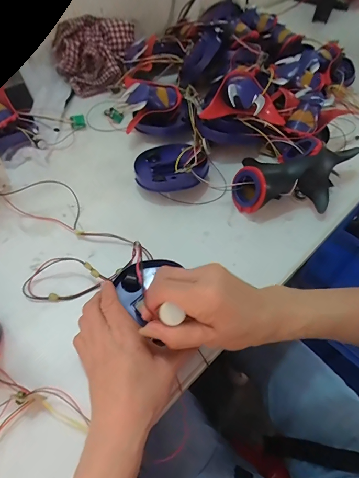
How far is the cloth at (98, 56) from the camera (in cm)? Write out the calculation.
Edge pixels: (86, 14), (86, 97)
Physical span ≈ 16.1 cm
Apparent span = 97 - 14 = 83 px
Focal length ≈ 320 px
Depth = focal length · physical span / apparent span = 320 · 16.1 / 83 = 62.1 cm
